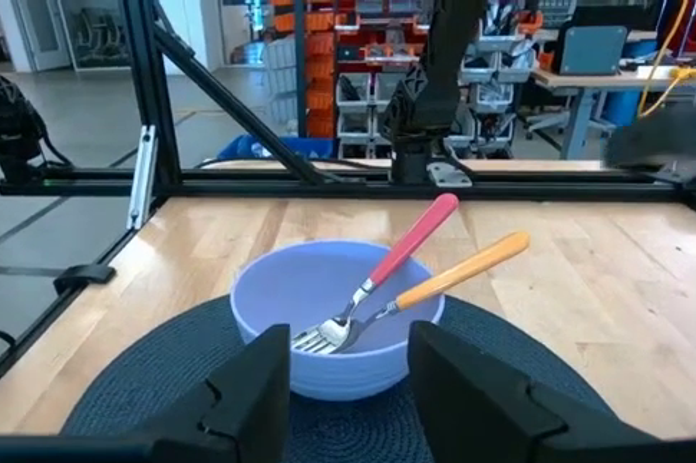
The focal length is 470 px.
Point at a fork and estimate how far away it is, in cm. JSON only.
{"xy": [335, 327], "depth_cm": 35.9}
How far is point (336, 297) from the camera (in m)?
0.394
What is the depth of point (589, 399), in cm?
32.9
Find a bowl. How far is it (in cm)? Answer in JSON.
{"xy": [293, 288], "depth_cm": 38.6}
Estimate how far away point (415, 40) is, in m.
2.089
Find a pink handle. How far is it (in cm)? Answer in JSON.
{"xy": [442, 207], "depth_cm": 35.7}
